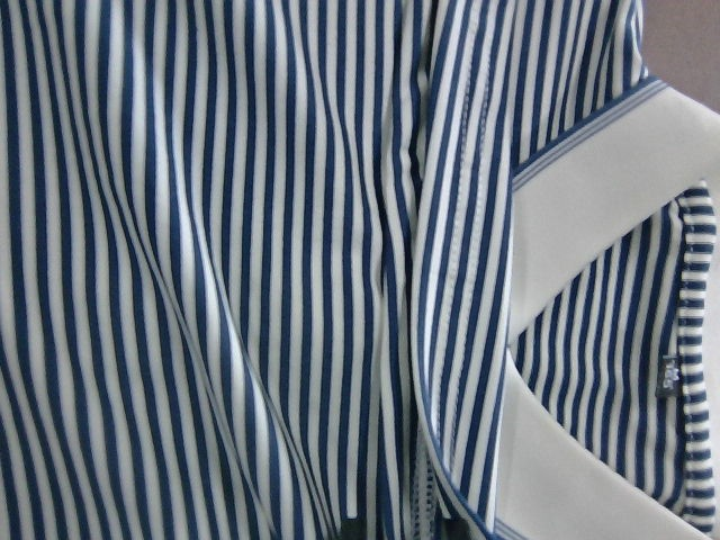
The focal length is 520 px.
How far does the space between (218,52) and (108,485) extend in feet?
0.42

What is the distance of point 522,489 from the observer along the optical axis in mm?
174

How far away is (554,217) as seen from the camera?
173 millimetres

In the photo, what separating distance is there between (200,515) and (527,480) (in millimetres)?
105

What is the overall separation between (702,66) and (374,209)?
146 millimetres

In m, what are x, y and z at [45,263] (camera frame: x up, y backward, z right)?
(0.001, -0.146, -0.089)

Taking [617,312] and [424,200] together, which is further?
[617,312]

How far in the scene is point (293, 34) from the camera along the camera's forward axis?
15.6 centimetres

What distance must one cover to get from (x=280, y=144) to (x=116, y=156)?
46 mm

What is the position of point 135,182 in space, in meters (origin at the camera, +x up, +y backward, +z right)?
(0.023, -0.142, -0.061)

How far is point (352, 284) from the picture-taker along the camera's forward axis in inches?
6.28

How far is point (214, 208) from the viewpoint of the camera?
0.15 m

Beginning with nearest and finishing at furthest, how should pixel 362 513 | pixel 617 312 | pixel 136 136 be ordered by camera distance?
pixel 136 136
pixel 362 513
pixel 617 312

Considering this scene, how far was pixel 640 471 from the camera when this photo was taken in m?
0.18

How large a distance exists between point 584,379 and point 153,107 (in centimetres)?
16.5

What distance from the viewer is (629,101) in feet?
0.57

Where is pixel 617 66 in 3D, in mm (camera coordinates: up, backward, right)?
(68, -176, 87)

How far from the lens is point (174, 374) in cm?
15.2

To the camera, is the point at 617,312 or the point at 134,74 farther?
the point at 617,312

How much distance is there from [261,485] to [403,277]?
0.247 feet

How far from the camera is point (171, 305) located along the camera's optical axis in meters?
0.15

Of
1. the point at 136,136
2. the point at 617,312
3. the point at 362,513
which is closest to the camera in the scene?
the point at 136,136
